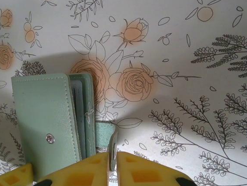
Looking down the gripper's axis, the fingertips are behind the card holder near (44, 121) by 5 cm.
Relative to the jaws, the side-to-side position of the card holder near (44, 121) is 5 cm left.
